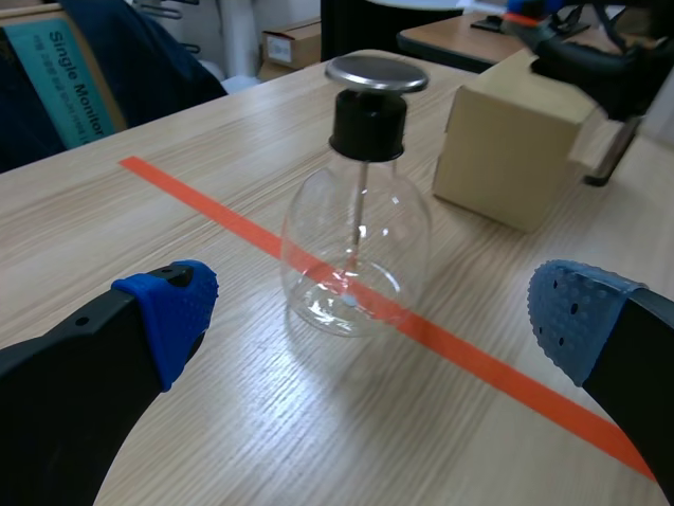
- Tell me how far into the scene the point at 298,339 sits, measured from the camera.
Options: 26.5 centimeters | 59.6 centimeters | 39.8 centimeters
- 26.5 centimeters
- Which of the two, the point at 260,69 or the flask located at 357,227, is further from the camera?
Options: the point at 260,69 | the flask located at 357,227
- the point at 260,69
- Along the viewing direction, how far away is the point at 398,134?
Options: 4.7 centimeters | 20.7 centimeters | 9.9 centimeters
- 20.7 centimeters
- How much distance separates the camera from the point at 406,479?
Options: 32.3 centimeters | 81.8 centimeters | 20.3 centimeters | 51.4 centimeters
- 20.3 centimeters
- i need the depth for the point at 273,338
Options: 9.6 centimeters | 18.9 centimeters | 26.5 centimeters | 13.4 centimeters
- 26.5 centimeters
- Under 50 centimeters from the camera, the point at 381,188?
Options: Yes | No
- Yes
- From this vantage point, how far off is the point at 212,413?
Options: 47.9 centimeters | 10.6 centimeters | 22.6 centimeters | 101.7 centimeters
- 22.6 centimeters
